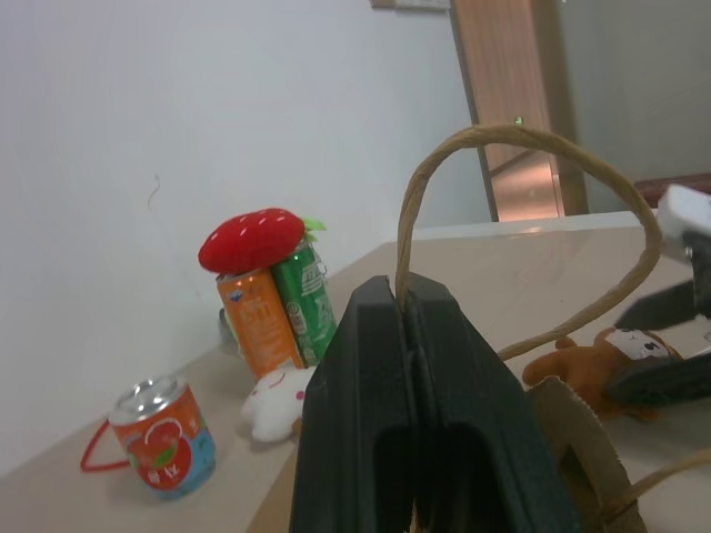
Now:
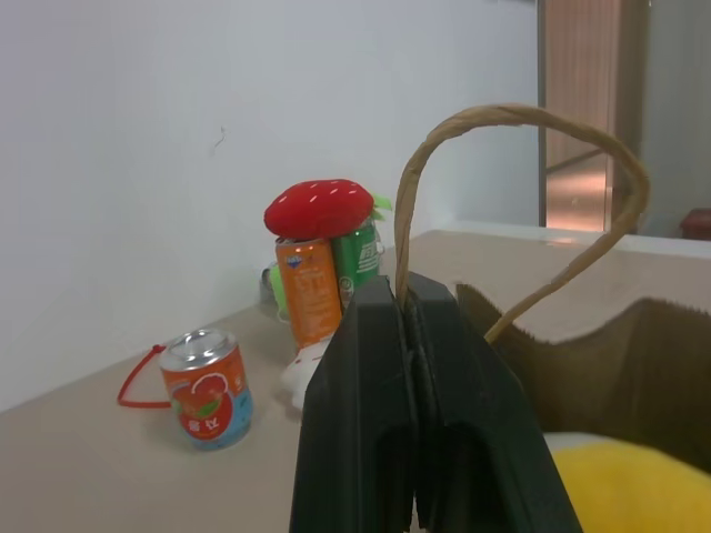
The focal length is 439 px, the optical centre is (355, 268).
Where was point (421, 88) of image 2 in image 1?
[349, 110]
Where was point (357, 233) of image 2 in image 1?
[295, 258]
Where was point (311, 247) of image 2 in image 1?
[251, 278]
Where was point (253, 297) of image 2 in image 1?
[214, 338]
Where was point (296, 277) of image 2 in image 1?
[240, 310]
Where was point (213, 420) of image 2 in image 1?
[173, 467]
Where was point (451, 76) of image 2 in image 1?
[376, 94]
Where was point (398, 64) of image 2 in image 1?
[322, 91]
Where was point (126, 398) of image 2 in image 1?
[89, 463]
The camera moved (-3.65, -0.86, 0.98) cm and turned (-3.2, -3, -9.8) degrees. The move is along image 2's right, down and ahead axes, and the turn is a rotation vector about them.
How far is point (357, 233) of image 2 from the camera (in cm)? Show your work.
In image 1: (295, 258)
Lens distortion: small
Corrected for the turn = (295, 258) rotated by (3.2, 3, 9.8) degrees = (323, 226)
Shift in x = 323 − 357 = -34 px
Pixels from centre = 323 − 355 = -32 px
Depth = (focal length × move right − pixels from centre × move ahead) / shift = (439 × (-3.65) − (-32) × 0.98) / (-34) = (-1602.35 − (-31.36)) / (-34) = -1570.99 / (-34) = 46.2 cm
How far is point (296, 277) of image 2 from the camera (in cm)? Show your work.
In image 1: (240, 310)
Lens distortion: small
Corrected for the turn = (240, 310) rotated by (3.2, 3, 9.8) degrees = (261, 267)
Shift in x = 261 − 296 = -35 px
Pixels from centre = 261 − 355 = -94 px
Depth = (focal length × move right − pixels from centre × move ahead) / shift = (439 × (-3.65) − (-94) × 0.98) / (-35) = (-1602.35 − (-92.12)) / (-35) = -1510.23 / (-35) = 43.1 cm
